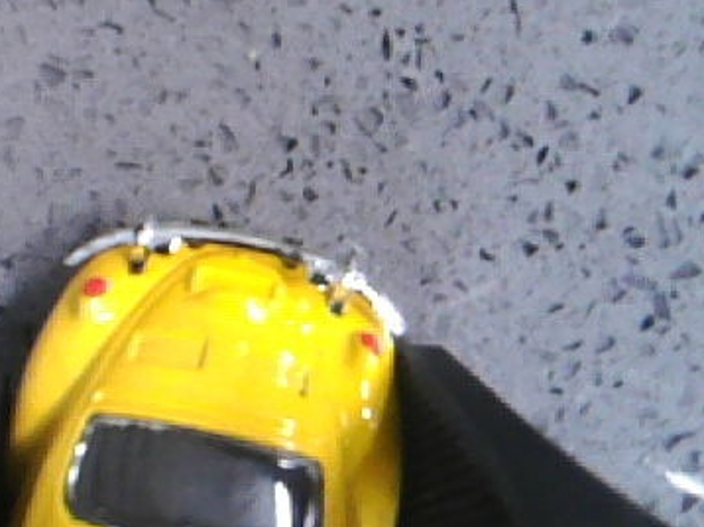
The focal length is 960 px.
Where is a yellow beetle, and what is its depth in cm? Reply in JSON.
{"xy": [205, 435], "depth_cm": 9.5}
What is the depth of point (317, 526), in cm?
9.4
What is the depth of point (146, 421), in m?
0.095
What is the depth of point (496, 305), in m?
0.130
